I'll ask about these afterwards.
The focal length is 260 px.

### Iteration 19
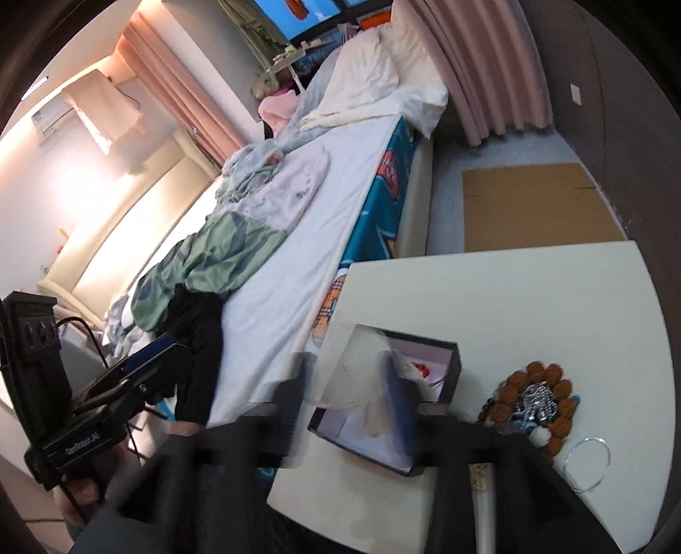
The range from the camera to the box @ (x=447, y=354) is 8.5 in.
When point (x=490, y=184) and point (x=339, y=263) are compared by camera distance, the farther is point (x=490, y=184).
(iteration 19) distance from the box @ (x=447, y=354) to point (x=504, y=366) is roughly 2.7 in

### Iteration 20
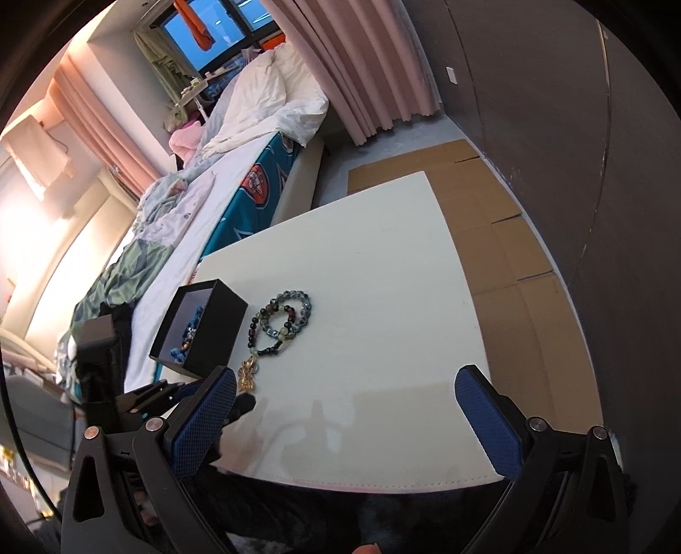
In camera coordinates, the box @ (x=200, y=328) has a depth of 10.2 in.
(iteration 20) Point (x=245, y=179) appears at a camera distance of 27.7 in.
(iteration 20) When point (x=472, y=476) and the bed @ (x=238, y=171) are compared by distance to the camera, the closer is point (x=472, y=476).
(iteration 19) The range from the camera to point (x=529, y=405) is 6.6 in.
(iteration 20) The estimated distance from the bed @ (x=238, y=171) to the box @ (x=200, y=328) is 28.3 in.
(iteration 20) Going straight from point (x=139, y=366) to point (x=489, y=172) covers 51.8 in.
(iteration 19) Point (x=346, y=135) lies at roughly 35.3 in from the camera.
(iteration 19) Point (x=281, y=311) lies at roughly 16.7 in from the camera.
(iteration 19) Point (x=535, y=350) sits 8.1 in from the camera.
